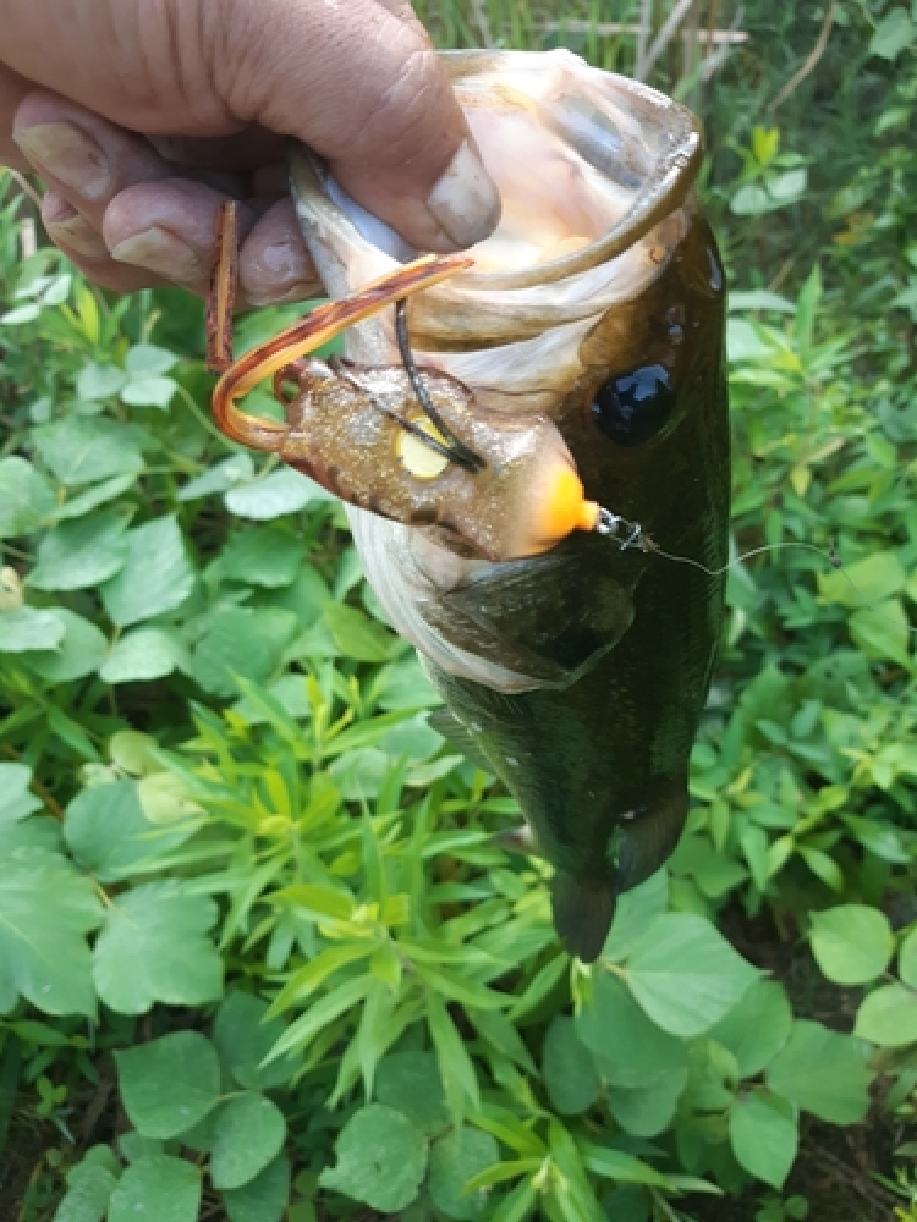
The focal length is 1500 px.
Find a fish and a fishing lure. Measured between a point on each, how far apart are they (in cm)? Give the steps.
Fish: pixel (629, 438), depth ≈ 29.5 cm
Fishing lure: pixel (399, 424), depth ≈ 27.0 cm
Difference in the image plane ≈ 4.4 cm
Depth difference = 29.5 - 27.0 = 2.5 cm
Straight-line distance = √(difference in the image plane² + depth difference²) = √(4.4² + 2.5²) = 5.1 cm
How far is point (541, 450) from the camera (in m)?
0.274
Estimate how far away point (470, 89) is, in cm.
31.8
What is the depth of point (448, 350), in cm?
28.0
